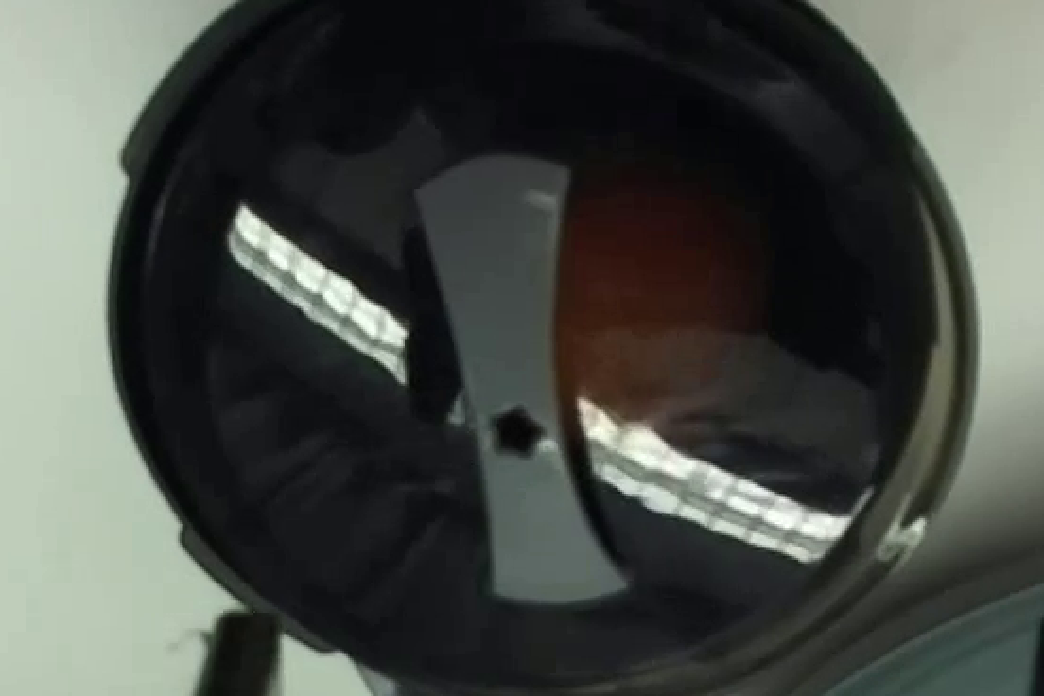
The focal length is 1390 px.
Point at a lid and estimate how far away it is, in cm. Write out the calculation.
Pixel: (547, 299)
Edge pixels: (116, 294), (969, 339)
Size in pixels = sqrt((969 - 116)**2 + (339 - 294)**2) = 854 px
Real size ~ 11.6 cm
Distance = focal length * real size / size in pixels = 1390 * 11.6 / 854 = 18.9 cm
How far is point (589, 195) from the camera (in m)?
0.177
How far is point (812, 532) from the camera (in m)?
0.192
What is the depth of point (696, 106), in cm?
17.4
